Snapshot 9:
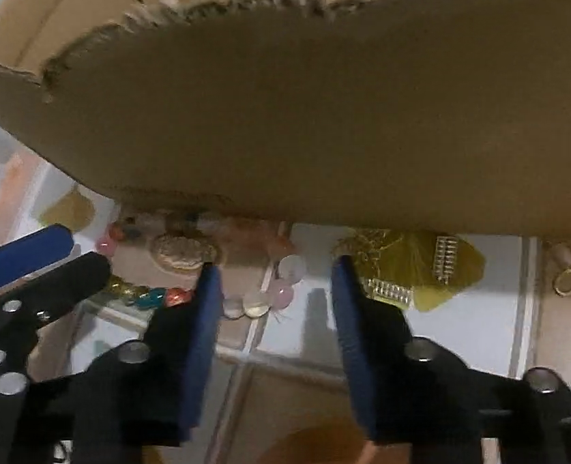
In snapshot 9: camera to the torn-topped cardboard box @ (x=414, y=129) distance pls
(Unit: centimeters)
9.1 cm
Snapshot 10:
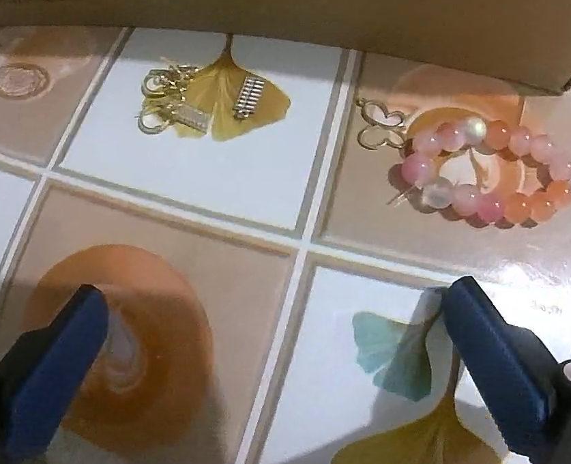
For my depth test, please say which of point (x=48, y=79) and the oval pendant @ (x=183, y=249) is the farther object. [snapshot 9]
The oval pendant @ (x=183, y=249)
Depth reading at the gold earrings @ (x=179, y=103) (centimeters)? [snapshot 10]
14.4 cm
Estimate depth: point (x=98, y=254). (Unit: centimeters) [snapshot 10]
12.8 cm
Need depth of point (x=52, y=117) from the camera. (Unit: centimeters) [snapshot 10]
14.5 cm
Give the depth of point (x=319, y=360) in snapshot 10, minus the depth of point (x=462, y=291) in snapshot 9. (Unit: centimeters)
-2.0 cm
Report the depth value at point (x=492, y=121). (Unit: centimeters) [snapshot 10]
13.6 cm
